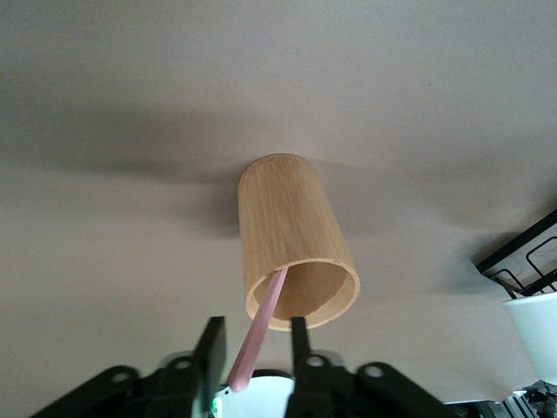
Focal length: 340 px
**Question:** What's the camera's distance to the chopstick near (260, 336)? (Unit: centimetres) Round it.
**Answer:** 15 cm

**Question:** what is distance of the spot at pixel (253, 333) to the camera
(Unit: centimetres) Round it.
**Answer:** 15 cm

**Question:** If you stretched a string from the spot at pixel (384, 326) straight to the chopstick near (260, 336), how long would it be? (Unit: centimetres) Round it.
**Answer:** 43 cm

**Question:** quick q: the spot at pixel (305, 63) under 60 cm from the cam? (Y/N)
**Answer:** Y

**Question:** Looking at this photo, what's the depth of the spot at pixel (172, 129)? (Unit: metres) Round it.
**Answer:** 0.27 m

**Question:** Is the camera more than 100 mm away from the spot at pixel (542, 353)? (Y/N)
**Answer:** Y

